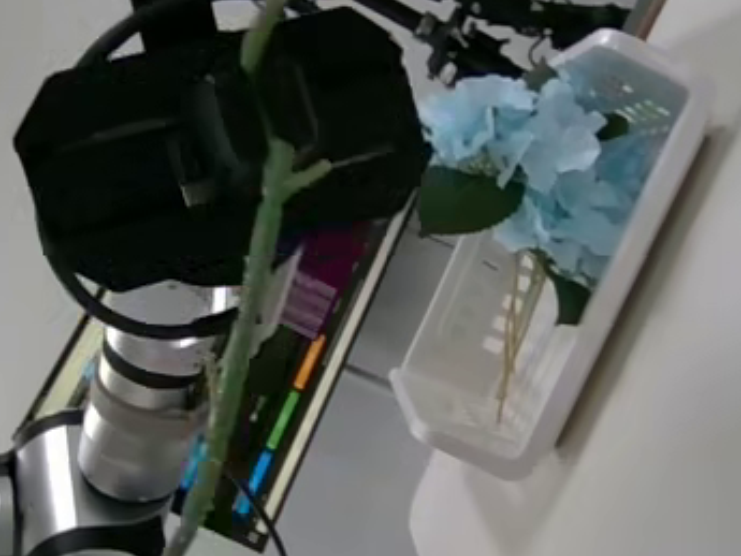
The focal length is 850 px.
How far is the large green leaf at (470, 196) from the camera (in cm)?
70.6
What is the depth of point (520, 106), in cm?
66.9
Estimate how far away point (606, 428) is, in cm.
64.6
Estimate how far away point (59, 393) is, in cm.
208.2
